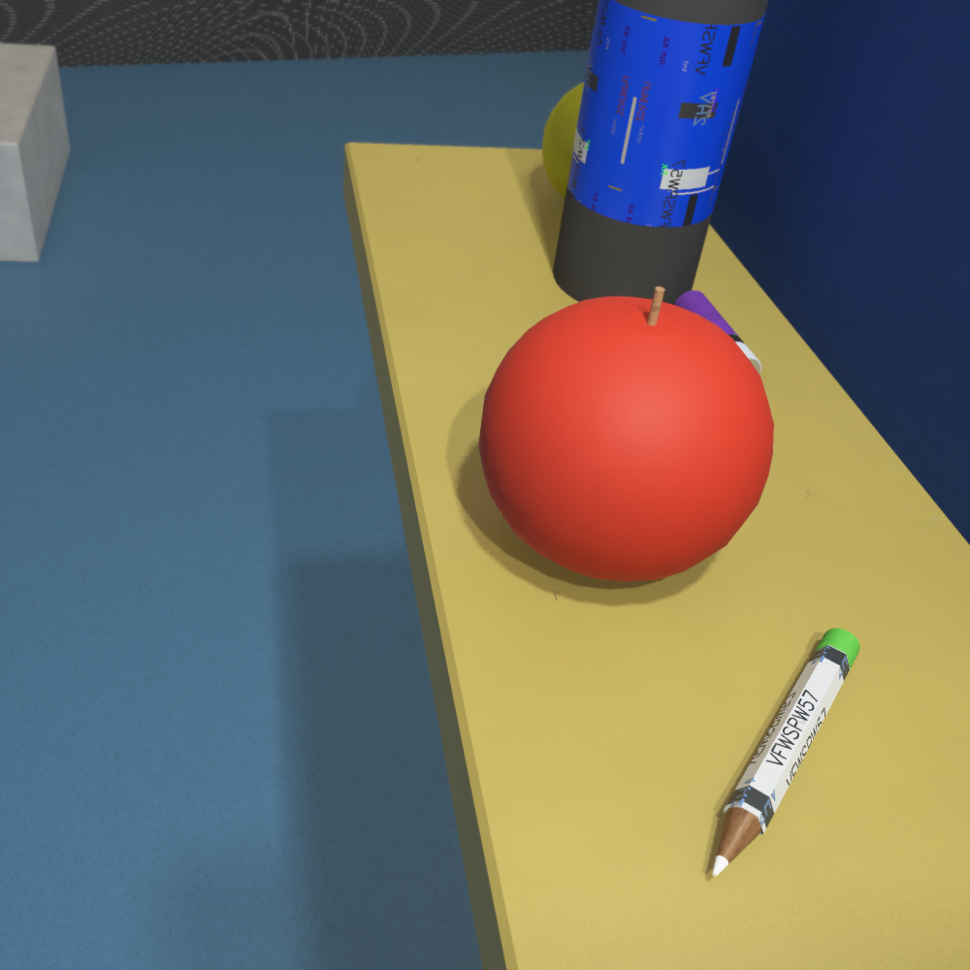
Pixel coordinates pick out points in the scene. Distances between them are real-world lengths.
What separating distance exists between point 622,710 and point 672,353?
93 millimetres

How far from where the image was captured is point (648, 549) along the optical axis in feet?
0.892

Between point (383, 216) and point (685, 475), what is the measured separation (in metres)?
0.263

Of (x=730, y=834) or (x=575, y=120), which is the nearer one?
(x=730, y=834)

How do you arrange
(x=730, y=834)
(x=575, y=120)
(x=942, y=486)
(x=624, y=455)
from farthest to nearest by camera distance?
(x=575, y=120) → (x=942, y=486) → (x=624, y=455) → (x=730, y=834)

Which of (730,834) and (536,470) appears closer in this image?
(730,834)

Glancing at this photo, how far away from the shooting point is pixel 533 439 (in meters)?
0.270

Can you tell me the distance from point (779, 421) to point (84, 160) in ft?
7.984

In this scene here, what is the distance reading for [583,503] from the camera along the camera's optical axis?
10.49 inches

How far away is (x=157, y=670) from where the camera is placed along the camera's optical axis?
1.344 m

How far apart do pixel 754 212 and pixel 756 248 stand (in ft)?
0.052

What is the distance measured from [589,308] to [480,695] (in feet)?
0.350

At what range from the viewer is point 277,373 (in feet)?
6.164

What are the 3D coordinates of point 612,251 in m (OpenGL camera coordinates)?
(0.050, 0.092, -0.415)

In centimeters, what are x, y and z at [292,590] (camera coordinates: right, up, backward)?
(-27.0, -14.8, -147.8)

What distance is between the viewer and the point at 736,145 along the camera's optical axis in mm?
478

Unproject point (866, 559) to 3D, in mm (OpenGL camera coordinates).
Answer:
(120, -23, -330)

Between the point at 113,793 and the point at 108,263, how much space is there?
125.2cm

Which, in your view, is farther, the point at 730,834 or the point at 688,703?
the point at 688,703

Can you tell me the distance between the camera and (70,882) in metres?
1.117

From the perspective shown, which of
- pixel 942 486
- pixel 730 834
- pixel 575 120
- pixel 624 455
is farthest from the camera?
pixel 575 120

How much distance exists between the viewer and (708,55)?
36.6 centimetres

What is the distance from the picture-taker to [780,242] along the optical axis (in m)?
0.445
